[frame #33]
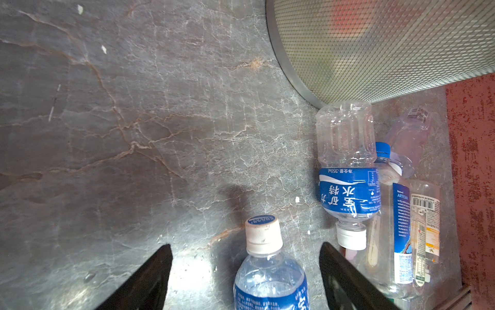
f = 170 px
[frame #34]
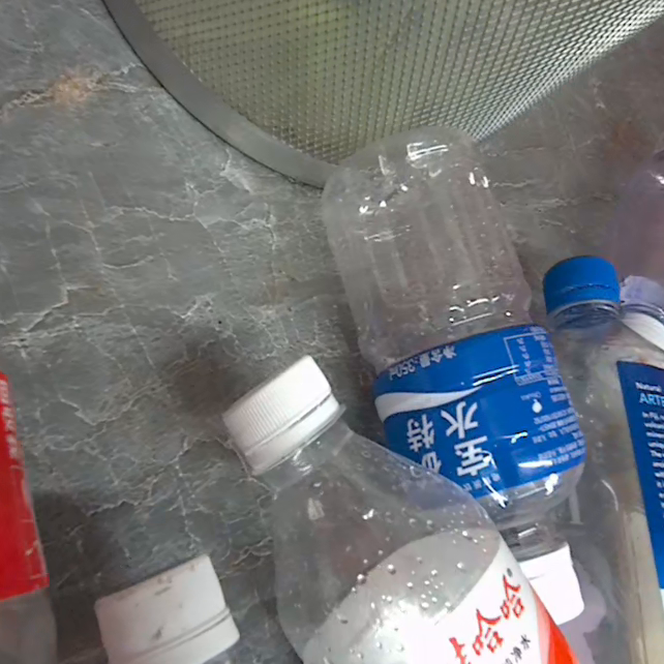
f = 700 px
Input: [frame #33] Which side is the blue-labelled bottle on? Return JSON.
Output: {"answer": "right"}
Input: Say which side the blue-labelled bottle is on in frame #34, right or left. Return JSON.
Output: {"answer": "right"}
